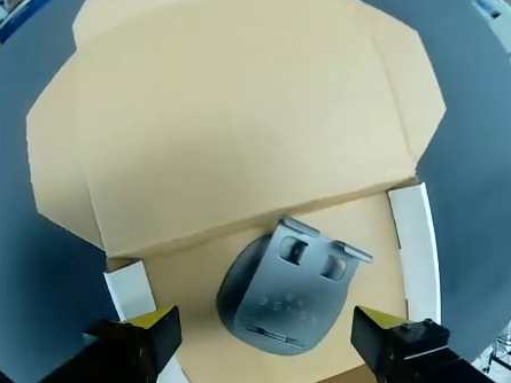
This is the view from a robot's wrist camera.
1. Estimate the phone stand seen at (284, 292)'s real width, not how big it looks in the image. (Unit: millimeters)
about 79 millimeters
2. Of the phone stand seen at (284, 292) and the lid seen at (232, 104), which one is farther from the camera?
the phone stand
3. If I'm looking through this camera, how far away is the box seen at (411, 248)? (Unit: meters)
about 0.162 meters
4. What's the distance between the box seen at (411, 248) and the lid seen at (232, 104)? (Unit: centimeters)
about 15.9 centimeters
